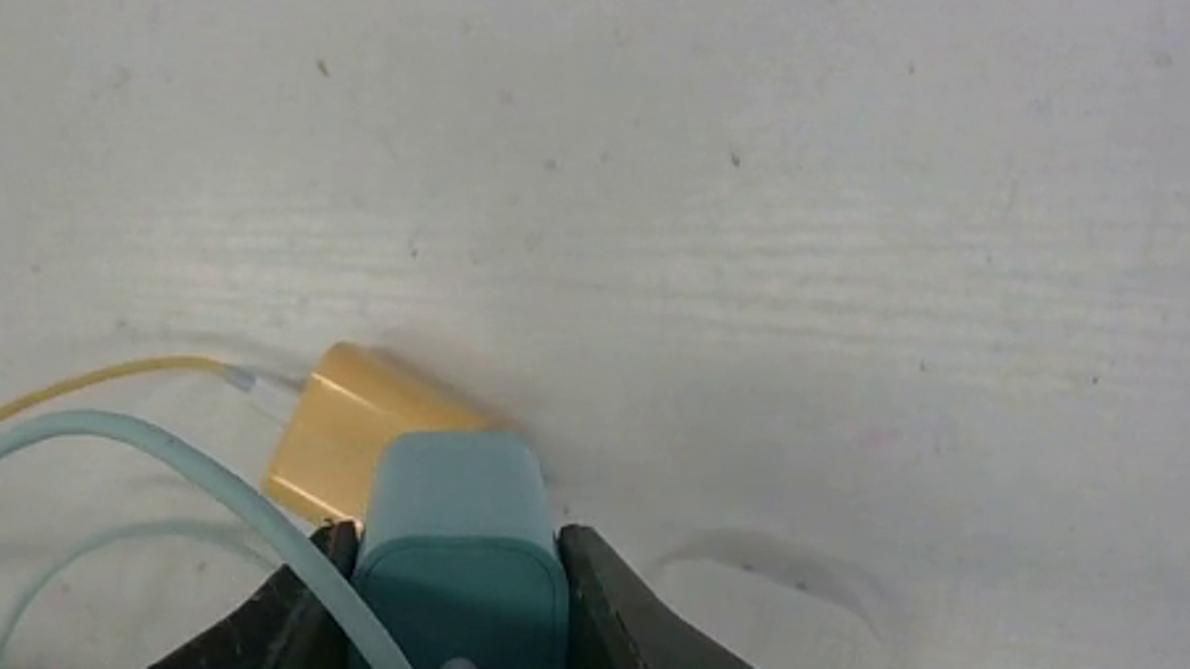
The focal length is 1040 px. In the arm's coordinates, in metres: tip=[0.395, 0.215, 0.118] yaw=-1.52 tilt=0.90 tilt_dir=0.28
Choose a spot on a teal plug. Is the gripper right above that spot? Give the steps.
Teal plug: at (462, 575)
Going straight down, the gripper lands at: (587, 496)
Error right in the picture ≈ 0.009 m, after correcting for the viewing angle (in raw pixels, the point is left of the landing spot)
Error up in the picture ≈ 0.002 m
Picture right, in the arm's axes = (cos(yaw), sin(yaw)) = (cos(-1.52), sin(-1.52)) = (0.051, -0.999)
Picture up, in the arm's axes = (-sin(yaw), cos(yaw)) = (0.999, 0.051)
Move = error right × picture right + error up × picture up = 0.009 × (0.051, -0.999) + 0.002 × (0.999, 0.051) = (0.002, -0.009) m
New position = tip + move = (0.395, 0.215) + (0.002, -0.009) = (0.397, 0.206) m
Distance to move = √(0.002² + (-0.009)²) = 0.009 m
Lined up (within 0.02 m)? 0.009 < 0.02, so yes
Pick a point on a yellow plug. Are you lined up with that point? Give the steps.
Yellow plug: at (362, 399)
Going straight down, the gripper lands at: (587, 496)
Error right in the picture ≈ -0.049 m
Error up in the picture ≈ 0.024 m
Picture right, in the arm's axes = (cos(yaw), sin(yaw)) = (cos(-1.52), sin(-1.52)) = (0.051, -0.999)
Picture up, in the arm's axes = (-sin(yaw), cos(yaw)) = (0.999, 0.051)
Move = error right × picture right + error up × picture up = -0.049 × (0.051, -0.999) + 0.024 × (0.999, 0.051) = (0.021, 0.050) m
New position = tip + move = (0.395, 0.215) + (0.021, 0.050) = (0.416, 0.265) m
Distance to move = √(0.021² + 0.050²) = 0.054 m
Lined up (within 0.02 m)? 0.054 ≥ 0.02, so no
